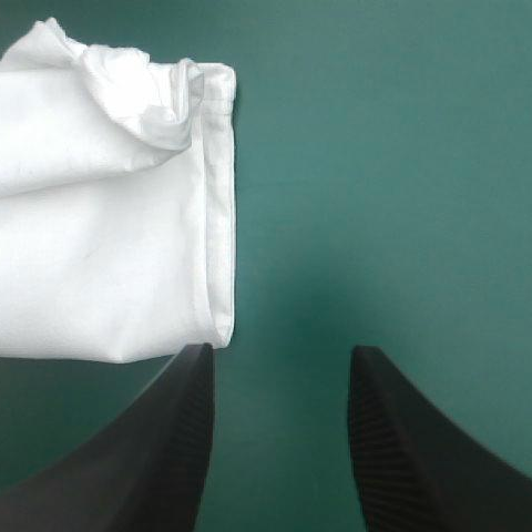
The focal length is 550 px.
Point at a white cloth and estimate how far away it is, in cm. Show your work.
Pixel: (78, 161)
Endpoints: (78, 43), (78, 358)
Size in pixels = 358 - 43 = 315 px
True size: about 13.7 cm
Depth = focal length * true size / size in pixels = 550 * 13.7 / 315 = 23.9 cm
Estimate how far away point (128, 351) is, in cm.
25.8
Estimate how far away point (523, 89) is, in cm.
26.0
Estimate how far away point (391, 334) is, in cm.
25.6
